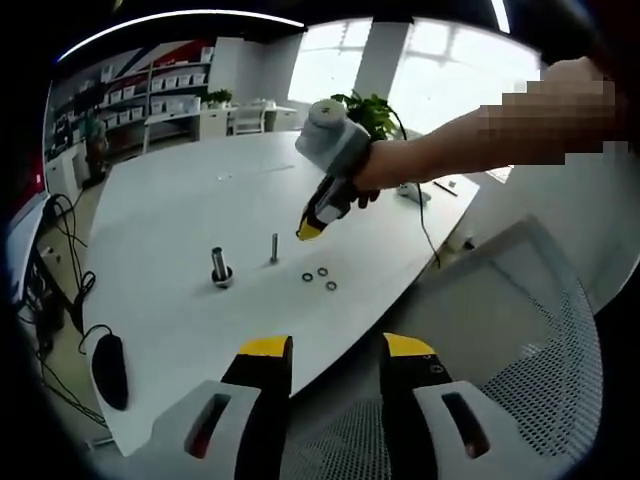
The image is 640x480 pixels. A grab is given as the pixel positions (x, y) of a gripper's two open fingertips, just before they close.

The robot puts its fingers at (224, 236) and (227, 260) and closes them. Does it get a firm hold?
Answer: No

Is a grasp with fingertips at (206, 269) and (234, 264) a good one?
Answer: Yes

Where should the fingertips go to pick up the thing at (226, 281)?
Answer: [[202, 265], [238, 263]]

